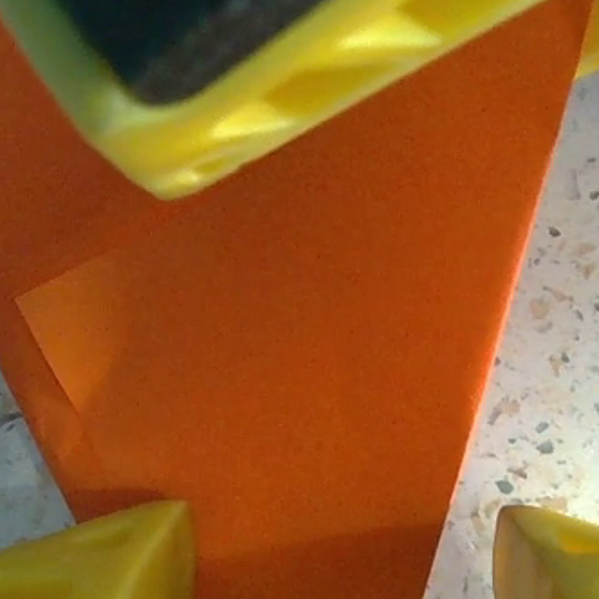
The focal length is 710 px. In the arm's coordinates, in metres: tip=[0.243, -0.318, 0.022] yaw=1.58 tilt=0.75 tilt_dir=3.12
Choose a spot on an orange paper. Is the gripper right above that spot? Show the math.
Orange paper: at (300, 343)
Going straight down, the gripper lands at: (341, 539)
Gap right in the image ≈ -0.007 m
Gap up in the image ≈ 0.028 m
Image right, in the arm's axes = (cos(yaw), sin(yaw)) = (cos(1.58), sin(1.58)) = (-0.009, 1.000)
Image up, in the arm's axes = (-sin(yaw), cos(yaw)) = (-1.000, -0.009)
Move = gap right · image right + gap up · image up = -0.007 · (-0.009, 1.000) + 0.028 · (-1.000, -0.009) = (-0.028, -0.007) m
New position = tip + move = (0.243, -0.318) + (-0.028, -0.007) = (0.215, -0.325) m
Distance to move = √((-0.028)² + (-0.007)²) = 0.029 m
Lined up (within 0.02 m)? 0.029 ≥ 0.02, so no
